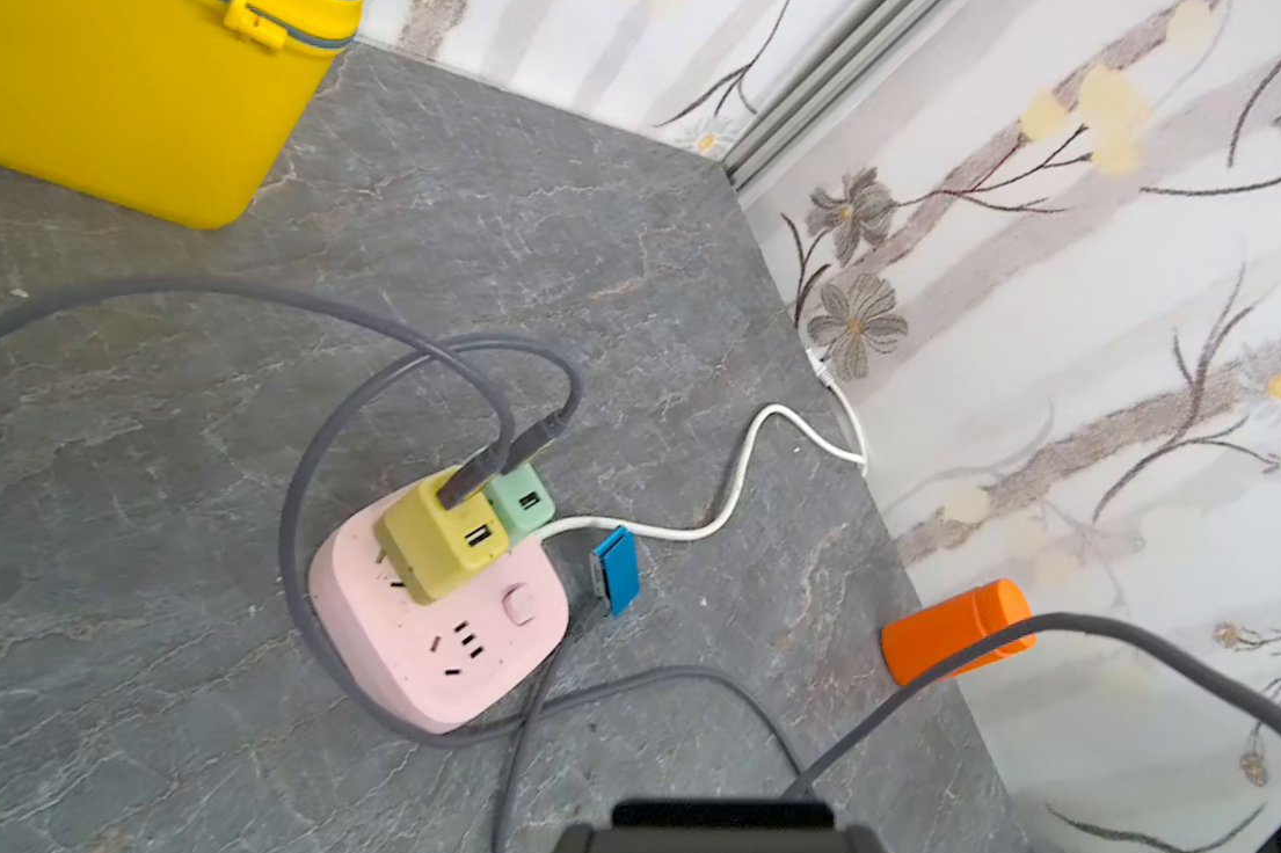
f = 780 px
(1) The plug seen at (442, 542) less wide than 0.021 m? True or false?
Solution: false
